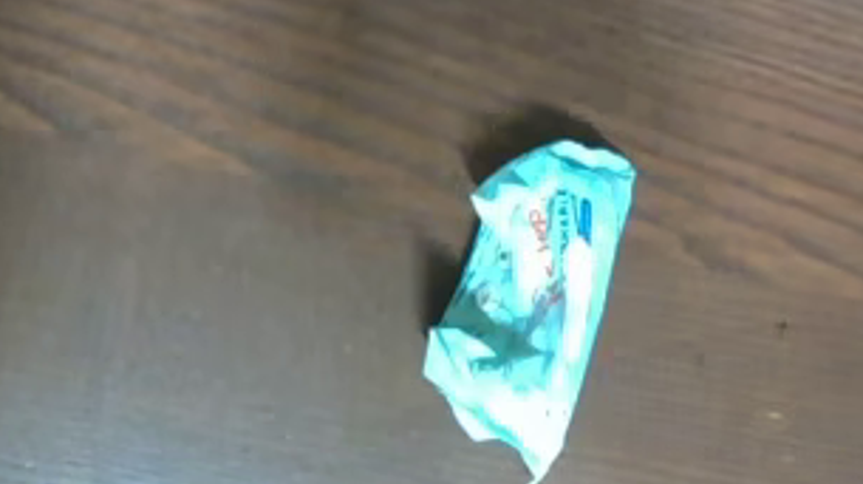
longest extent of the teal packet: 11.3 cm
the teal packet width across: 5.2 cm
